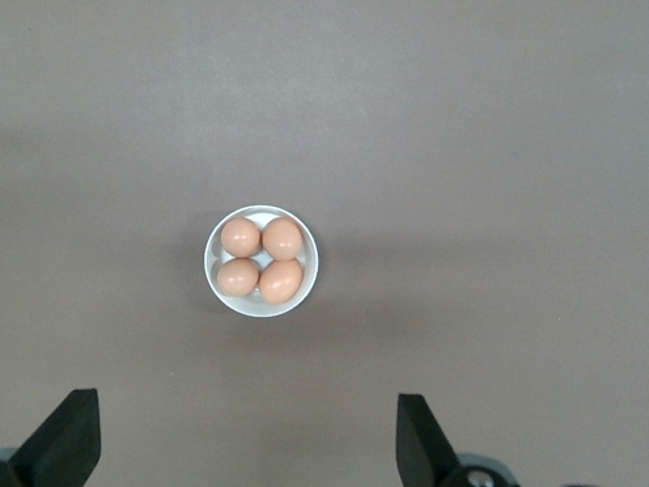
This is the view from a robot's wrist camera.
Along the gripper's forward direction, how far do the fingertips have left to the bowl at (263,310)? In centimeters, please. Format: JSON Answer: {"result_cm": 37.0}
